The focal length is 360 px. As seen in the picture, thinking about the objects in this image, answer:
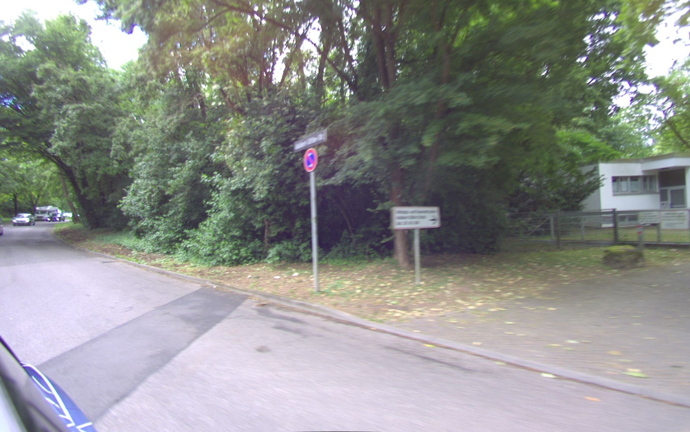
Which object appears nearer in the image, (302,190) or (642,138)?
(302,190)

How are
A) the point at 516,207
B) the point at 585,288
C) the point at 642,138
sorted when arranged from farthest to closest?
1. the point at 642,138
2. the point at 516,207
3. the point at 585,288

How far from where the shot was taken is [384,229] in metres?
10.4

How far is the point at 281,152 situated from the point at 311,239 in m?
2.95

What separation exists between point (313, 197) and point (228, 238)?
307cm

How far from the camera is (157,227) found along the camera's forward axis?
14.7m

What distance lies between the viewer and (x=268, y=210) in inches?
395

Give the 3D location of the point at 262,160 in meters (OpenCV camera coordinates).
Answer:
(-2.20, -1.51, 10.17)

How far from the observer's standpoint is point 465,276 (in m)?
7.77

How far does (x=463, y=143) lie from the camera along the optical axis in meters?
6.79

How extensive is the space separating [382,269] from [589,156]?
1134 cm

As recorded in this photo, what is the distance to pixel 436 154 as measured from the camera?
7359 millimetres

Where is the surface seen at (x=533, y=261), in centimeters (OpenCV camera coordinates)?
(525, 124, 970)

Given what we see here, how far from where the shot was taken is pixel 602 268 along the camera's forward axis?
8776 millimetres

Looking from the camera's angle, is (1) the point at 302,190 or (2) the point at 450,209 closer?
(1) the point at 302,190

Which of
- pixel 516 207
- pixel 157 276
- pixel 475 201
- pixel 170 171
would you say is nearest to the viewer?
pixel 157 276

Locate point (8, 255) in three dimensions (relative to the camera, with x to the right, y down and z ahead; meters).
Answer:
(-15.28, 1.81, 16.53)

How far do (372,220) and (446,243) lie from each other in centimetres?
235

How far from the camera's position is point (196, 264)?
11.4m

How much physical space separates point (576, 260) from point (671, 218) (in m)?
4.76

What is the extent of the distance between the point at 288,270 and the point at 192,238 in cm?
640

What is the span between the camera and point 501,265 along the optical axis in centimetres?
927
